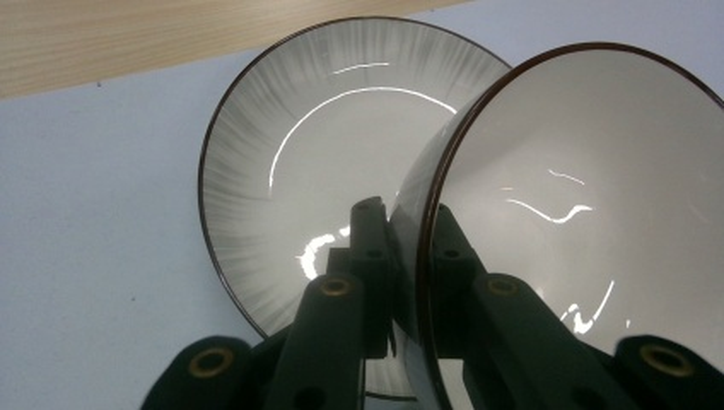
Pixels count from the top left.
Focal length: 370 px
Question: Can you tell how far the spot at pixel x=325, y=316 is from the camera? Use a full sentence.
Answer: Relative to the camera, the spot at pixel x=325, y=316 sits at a depth of 0.062 m.

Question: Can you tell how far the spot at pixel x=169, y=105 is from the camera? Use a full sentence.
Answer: Relative to the camera, the spot at pixel x=169, y=105 sits at a depth of 0.188 m.

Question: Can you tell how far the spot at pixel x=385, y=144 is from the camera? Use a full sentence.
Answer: Relative to the camera, the spot at pixel x=385, y=144 sits at a depth of 0.197 m.

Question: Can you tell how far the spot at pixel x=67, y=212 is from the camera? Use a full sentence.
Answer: Relative to the camera, the spot at pixel x=67, y=212 sits at a depth of 0.163 m.

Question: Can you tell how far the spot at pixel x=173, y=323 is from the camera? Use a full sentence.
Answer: Relative to the camera, the spot at pixel x=173, y=323 sits at a depth of 0.157 m.

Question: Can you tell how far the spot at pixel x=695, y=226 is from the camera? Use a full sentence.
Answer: Relative to the camera, the spot at pixel x=695, y=226 sits at a depth of 0.108 m.

